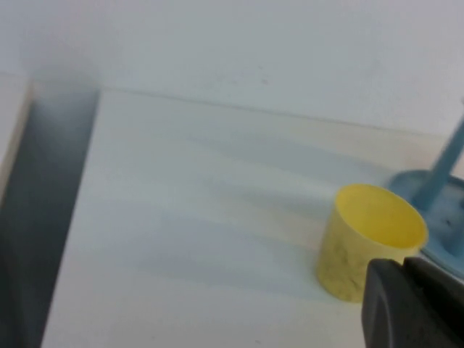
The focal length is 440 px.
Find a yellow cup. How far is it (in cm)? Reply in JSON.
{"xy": [373, 224], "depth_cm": 42.4}
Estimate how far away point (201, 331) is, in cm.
35.1
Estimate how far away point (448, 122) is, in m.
0.71
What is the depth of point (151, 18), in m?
0.58
